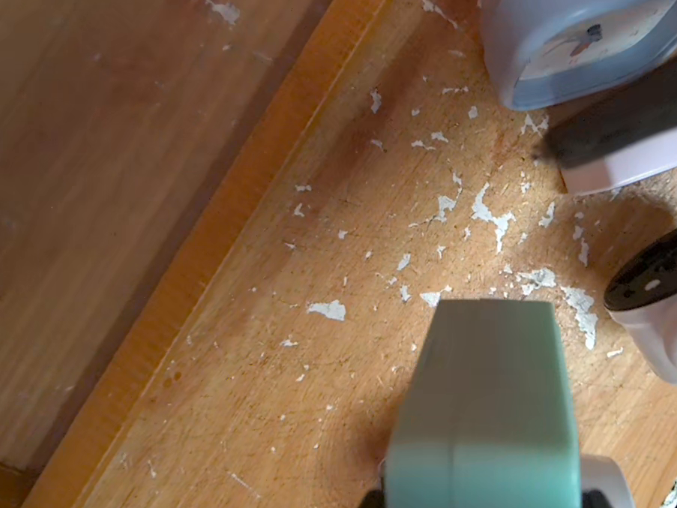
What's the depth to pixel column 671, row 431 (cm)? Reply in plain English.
Measured from the camera, pixel column 671, row 431 is 26.4 cm away.
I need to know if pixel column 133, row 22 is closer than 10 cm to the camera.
no
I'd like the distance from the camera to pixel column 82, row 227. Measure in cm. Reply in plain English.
The camera sees pixel column 82, row 227 at a depth of 26.9 cm.
